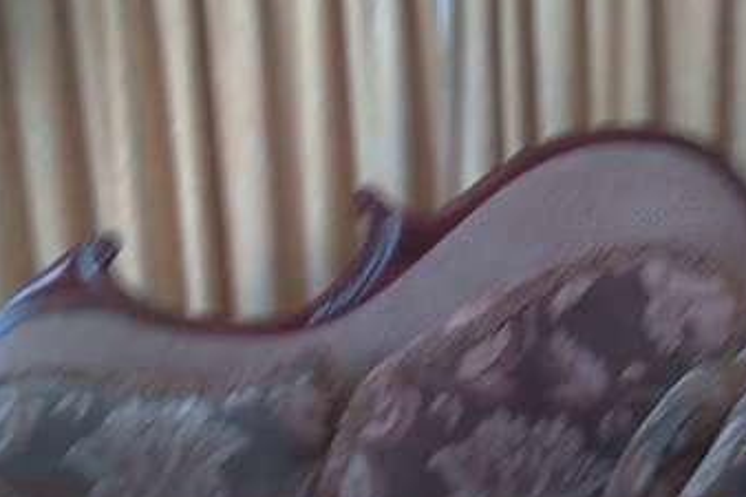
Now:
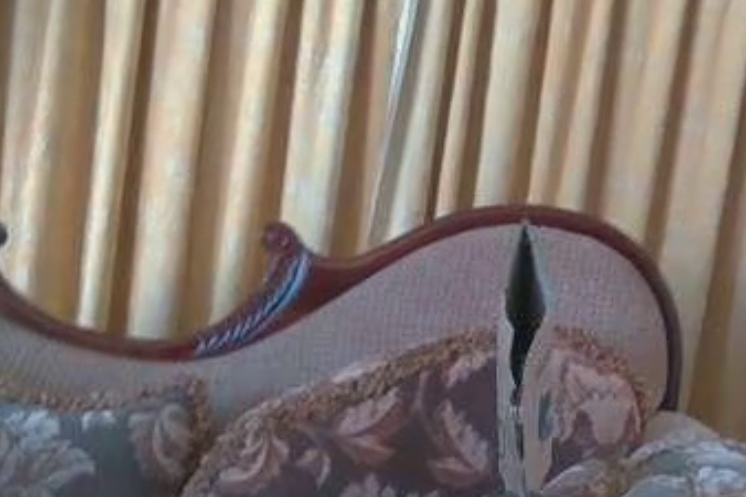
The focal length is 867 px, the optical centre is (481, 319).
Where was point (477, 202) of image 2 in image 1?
[545, 125]
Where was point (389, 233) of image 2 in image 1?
[465, 171]
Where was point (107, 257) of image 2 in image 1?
[206, 243]
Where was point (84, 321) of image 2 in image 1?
[199, 307]
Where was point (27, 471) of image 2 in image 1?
[190, 454]
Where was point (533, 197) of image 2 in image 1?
[599, 112]
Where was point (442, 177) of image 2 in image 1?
[506, 107]
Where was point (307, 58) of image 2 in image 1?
[356, 16]
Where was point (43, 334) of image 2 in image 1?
[171, 328]
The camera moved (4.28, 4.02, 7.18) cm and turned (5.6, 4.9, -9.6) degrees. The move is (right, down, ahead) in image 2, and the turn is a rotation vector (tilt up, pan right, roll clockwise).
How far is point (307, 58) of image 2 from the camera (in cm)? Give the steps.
In image 1: (356, 16)
Lens distortion: small
Without the rotation = (356, 16) rotated by (-5.6, -4.9, 9.6) degrees = (329, 82)
Parallax in y = 82 - 58 = 24 px
Pixels from centre = 82 - 319 = -237 px
Depth = (focal length × move down - pixels from centre × move ahead) / parallax = (867 × 4.02 - (-237) × 7.18) / 24 = (3485.34 - (-1701.66)) / 24 = 5187 / 24 = 216.1 cm
